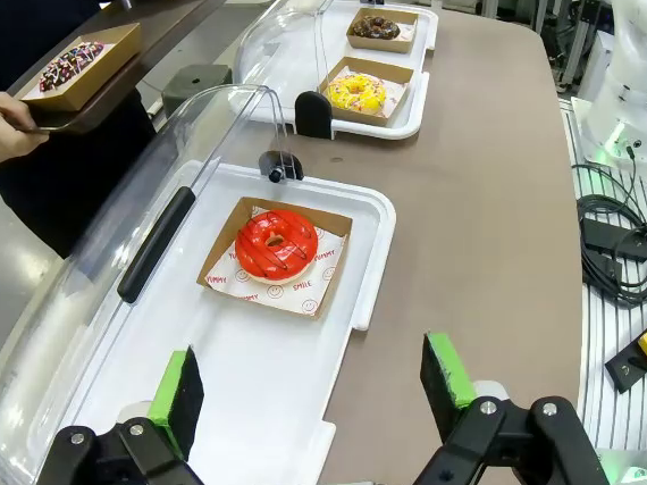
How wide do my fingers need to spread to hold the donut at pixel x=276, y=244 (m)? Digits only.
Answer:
0.092
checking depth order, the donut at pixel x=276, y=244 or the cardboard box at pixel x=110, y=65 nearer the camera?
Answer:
cardboard box
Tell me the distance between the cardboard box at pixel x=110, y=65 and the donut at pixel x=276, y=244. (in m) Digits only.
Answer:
0.274
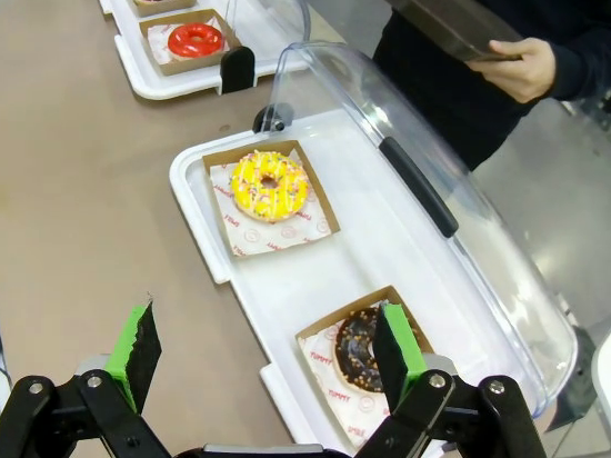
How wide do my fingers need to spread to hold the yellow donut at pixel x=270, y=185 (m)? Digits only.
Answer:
0.092
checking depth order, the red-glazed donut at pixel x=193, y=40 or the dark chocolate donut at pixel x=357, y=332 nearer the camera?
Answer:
dark chocolate donut
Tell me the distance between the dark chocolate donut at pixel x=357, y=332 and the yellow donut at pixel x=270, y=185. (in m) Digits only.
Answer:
0.200
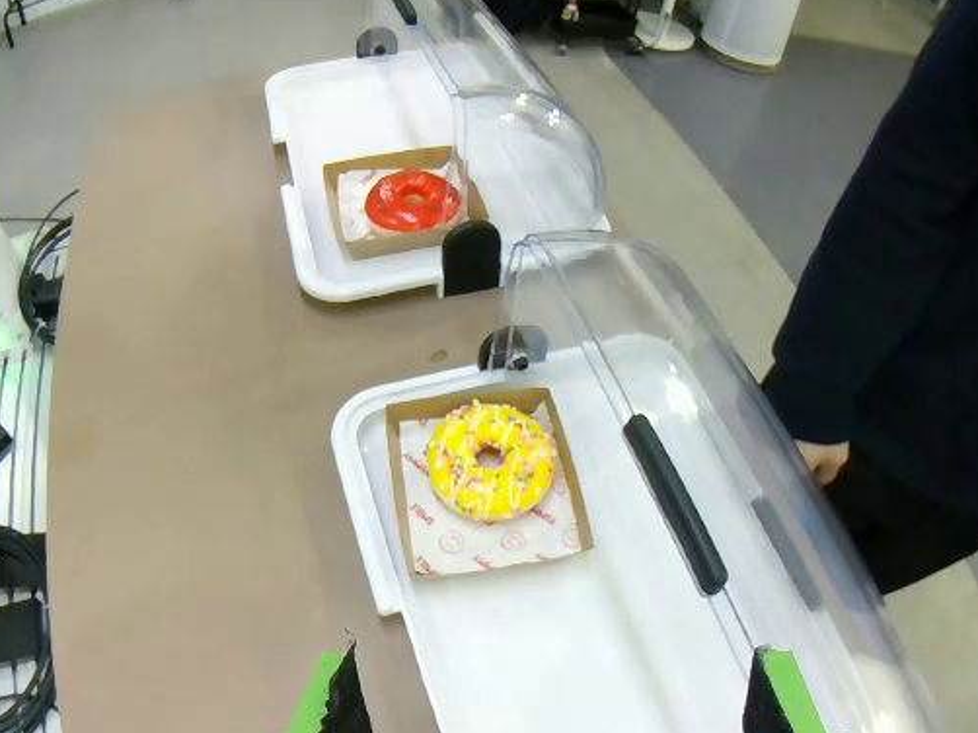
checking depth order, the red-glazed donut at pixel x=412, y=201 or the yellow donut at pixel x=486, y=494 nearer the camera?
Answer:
yellow donut
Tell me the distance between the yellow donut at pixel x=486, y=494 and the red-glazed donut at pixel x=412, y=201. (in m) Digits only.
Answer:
0.325
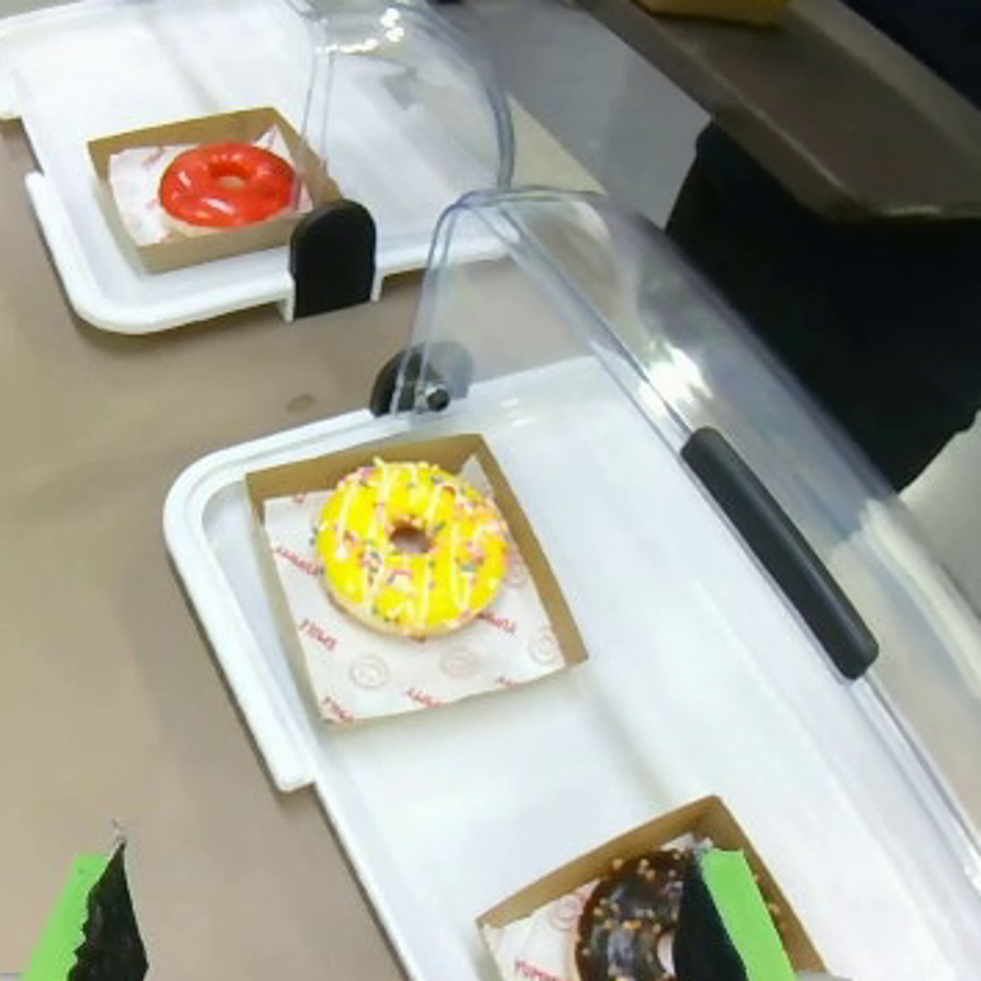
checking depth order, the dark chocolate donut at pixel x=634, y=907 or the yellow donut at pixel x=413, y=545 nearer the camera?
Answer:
dark chocolate donut
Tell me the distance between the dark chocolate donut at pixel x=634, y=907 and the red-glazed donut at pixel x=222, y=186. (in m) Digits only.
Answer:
0.499
